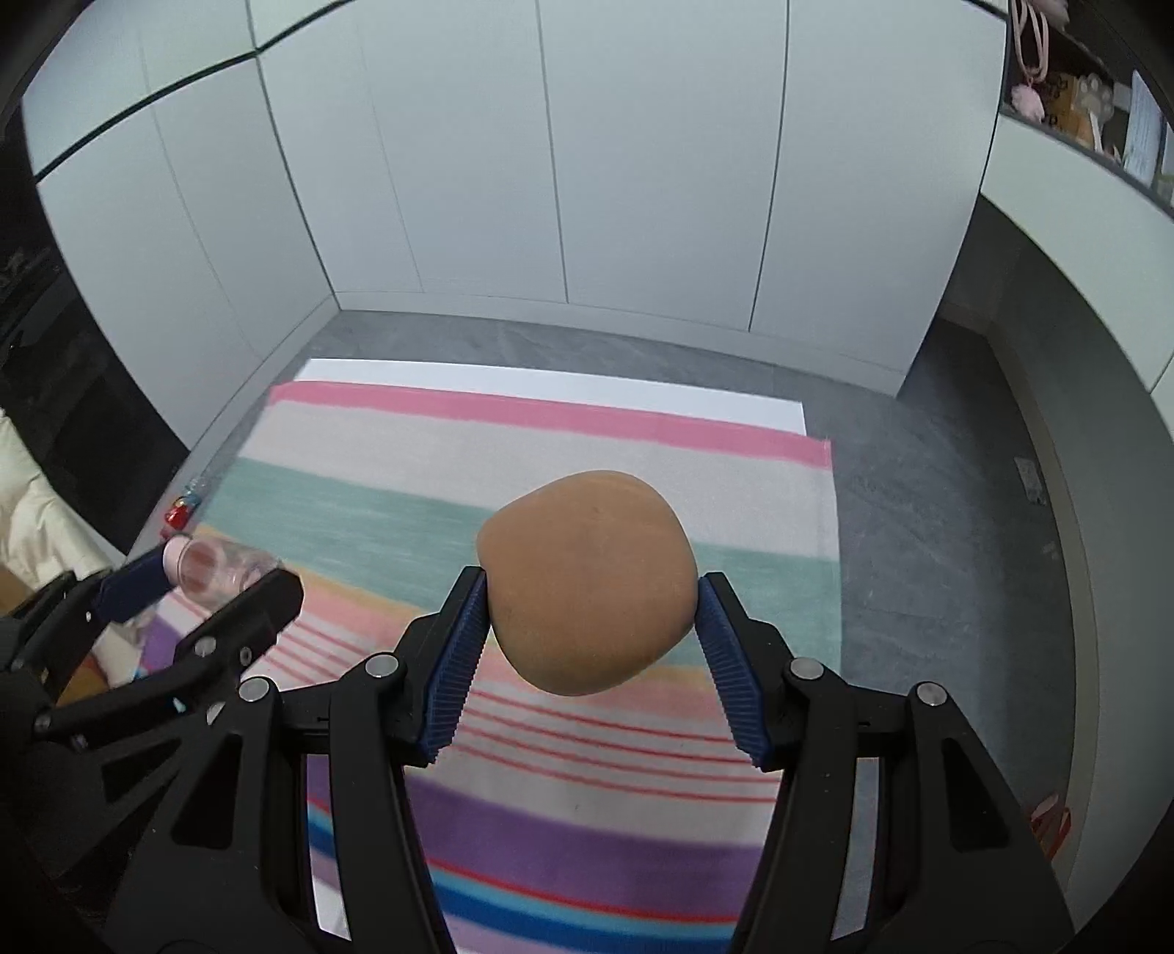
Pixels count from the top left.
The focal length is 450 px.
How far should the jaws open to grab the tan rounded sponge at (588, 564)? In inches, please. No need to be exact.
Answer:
The tan rounded sponge at (588, 564): about 2 in.
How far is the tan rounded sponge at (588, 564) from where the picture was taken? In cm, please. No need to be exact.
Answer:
Around 11 cm.
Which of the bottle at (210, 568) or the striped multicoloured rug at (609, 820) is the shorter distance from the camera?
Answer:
Going with the bottle.
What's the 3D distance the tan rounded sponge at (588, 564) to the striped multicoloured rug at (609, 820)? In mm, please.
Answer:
Roughly 192 mm.
